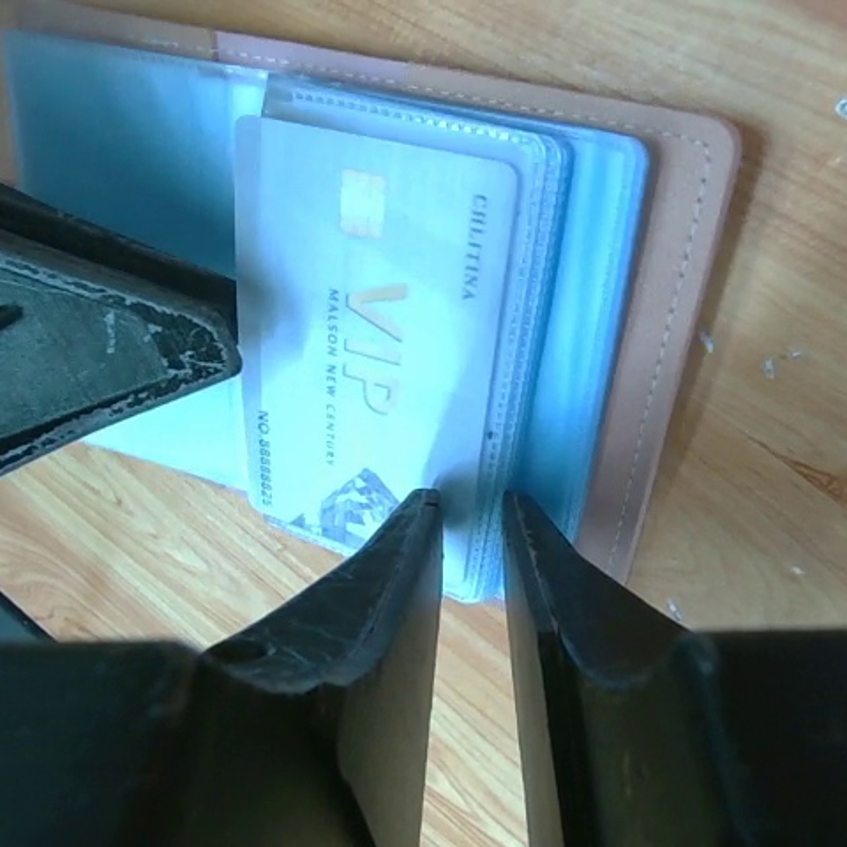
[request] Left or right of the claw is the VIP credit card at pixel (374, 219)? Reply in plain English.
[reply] For the VIP credit card, it's left.
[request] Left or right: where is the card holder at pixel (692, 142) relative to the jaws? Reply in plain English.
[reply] Right.
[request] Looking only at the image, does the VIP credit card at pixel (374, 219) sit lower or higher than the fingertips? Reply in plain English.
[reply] In the image, the VIP credit card at pixel (374, 219) appears higher than the fingertips.
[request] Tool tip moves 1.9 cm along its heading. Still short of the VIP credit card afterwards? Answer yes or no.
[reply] Yes
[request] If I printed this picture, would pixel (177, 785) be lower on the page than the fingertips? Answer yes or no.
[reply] Yes.
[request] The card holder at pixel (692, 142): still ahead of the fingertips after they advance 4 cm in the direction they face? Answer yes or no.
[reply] No
